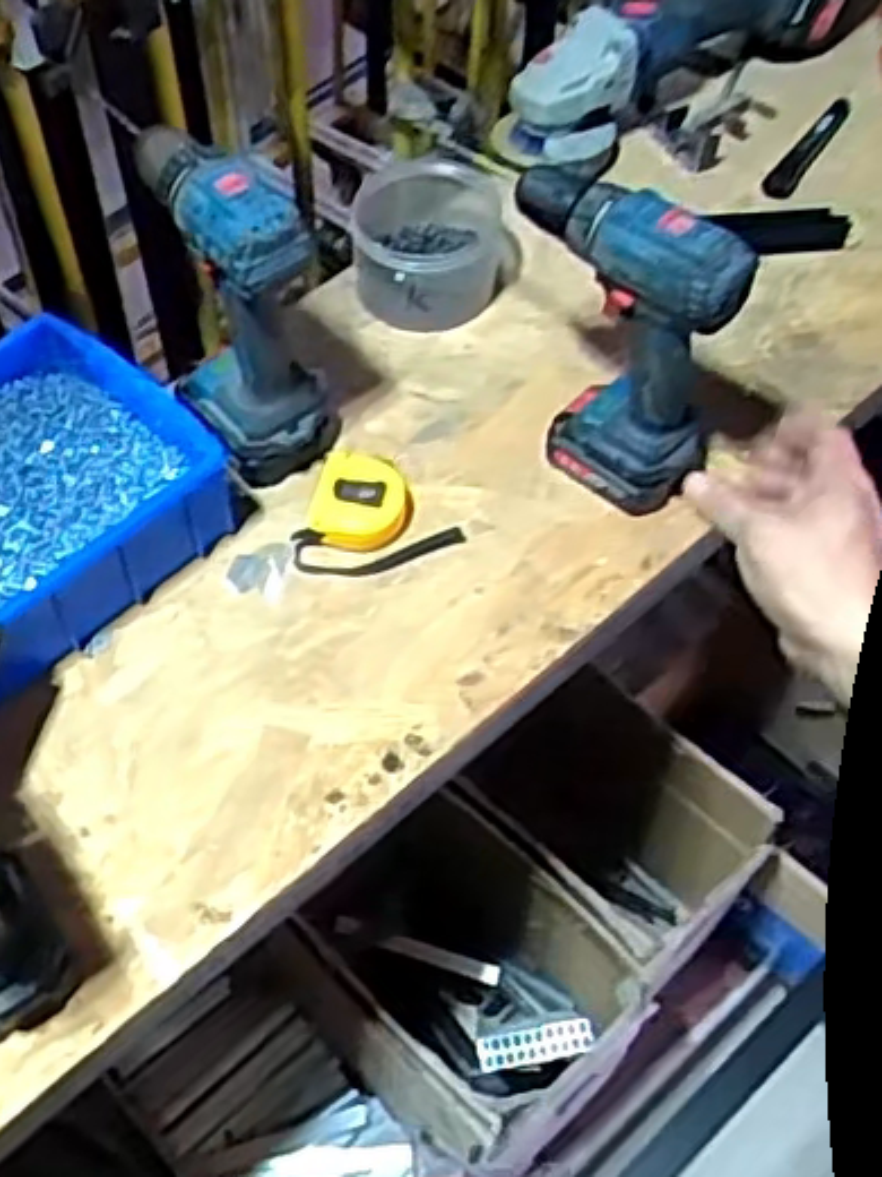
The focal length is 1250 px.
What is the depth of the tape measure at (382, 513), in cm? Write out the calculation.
Opposite edges: (290, 538), (466, 538)
Real size: about 12.2 cm
Size in the image = 466 - 290 = 176 px
Distance from the camera = focal length * real size / size in the image = 1250 * 12.2 / 176 = 86.6 cm
